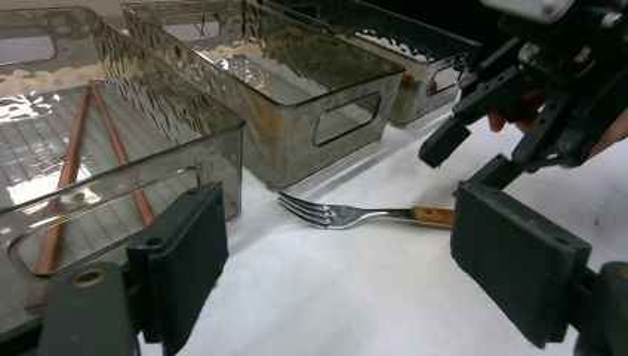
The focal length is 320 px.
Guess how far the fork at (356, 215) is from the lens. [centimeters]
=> around 24.6cm
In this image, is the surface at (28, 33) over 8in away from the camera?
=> yes
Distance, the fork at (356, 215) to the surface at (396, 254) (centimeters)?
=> around 4.1cm
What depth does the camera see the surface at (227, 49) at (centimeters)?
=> around 44.5cm
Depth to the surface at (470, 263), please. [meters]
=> around 0.092m
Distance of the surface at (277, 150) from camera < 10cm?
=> no
